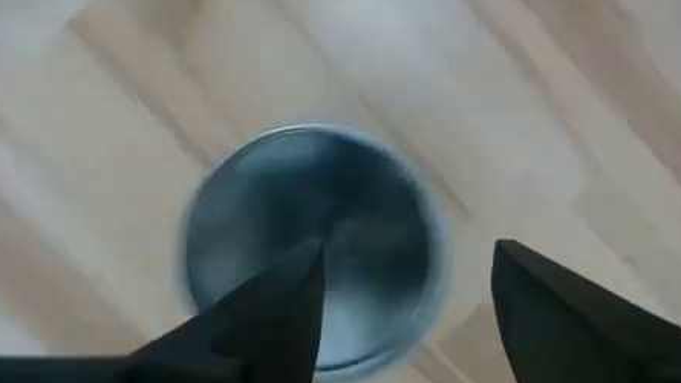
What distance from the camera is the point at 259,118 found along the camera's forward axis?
219mm

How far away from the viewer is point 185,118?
22.0 cm

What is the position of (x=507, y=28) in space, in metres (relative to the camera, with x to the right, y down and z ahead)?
(0.073, -0.071, 0.211)

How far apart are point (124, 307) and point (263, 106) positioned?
0.110 meters

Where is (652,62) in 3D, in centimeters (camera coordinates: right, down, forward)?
(13.8, -5.7, 21.0)

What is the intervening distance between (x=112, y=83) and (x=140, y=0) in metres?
0.037

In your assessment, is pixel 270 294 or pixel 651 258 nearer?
pixel 270 294

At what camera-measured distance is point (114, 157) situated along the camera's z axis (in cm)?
22.2

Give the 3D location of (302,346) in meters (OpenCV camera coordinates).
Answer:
(-0.006, 0.026, 0.084)

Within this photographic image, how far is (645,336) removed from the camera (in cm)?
6.3

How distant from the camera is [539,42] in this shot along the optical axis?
211mm

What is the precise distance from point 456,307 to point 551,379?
15.0 cm

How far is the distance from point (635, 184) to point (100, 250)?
24.1cm

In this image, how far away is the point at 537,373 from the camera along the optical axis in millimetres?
82

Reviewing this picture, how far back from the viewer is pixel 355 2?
0.212 m

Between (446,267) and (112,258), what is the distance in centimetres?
14.9

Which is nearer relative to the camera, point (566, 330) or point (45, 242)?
point (566, 330)

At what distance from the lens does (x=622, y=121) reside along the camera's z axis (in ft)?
0.699

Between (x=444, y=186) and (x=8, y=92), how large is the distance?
0.194 m

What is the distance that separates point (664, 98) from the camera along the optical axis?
0.693 feet

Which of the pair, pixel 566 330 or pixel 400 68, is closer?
pixel 566 330
